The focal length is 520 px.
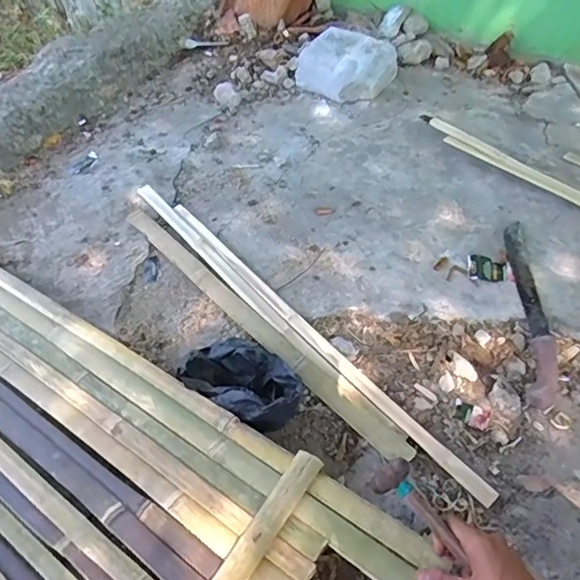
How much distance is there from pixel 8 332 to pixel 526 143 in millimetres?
1235

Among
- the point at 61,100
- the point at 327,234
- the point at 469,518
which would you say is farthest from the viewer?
the point at 61,100

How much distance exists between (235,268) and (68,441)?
0.436m

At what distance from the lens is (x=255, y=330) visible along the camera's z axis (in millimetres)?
930

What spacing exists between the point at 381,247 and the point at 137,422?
0.589 metres

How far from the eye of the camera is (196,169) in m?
1.313

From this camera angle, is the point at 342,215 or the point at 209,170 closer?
the point at 342,215

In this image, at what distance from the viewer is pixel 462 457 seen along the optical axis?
77.2 centimetres

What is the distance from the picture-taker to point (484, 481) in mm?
742

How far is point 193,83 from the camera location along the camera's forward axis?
1596mm

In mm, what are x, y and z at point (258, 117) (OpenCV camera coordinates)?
(-91, -494, 1493)

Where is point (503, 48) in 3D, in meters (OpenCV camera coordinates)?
(0.653, -0.740, 1.599)

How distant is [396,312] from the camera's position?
0.955 meters

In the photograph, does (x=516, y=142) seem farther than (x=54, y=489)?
Yes

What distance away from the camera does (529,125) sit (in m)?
1.370

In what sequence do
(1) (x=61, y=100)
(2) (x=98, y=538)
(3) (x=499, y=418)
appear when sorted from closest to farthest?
(2) (x=98, y=538) < (3) (x=499, y=418) < (1) (x=61, y=100)

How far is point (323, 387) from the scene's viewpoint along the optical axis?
84.1 centimetres

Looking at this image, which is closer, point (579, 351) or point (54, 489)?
point (54, 489)

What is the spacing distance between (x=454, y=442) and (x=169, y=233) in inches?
27.48

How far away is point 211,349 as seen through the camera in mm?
854

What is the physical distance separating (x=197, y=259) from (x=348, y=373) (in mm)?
395

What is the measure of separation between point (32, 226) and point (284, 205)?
22.54 inches

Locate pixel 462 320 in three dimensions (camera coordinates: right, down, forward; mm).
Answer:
(307, 55, 933)
